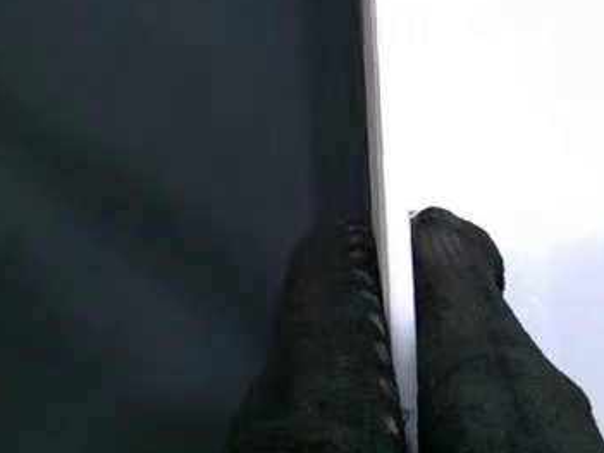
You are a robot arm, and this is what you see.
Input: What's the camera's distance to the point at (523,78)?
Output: Close to 16.1 centimeters.
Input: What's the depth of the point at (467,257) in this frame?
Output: About 7.7 centimeters from the camera.
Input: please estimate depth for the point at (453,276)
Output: Its depth is about 7.4 centimeters.
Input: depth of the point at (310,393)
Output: Its depth is about 6.1 centimeters.
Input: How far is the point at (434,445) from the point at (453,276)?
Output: Straight line: 1.8 centimeters.
